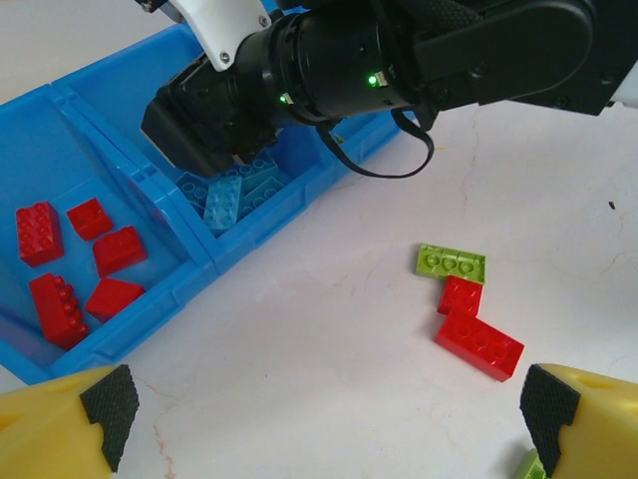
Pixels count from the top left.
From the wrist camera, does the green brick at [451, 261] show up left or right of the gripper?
Right.
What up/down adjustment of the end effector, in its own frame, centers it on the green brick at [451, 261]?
Down 0.112 meters.
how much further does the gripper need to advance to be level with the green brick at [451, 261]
0.264 meters.
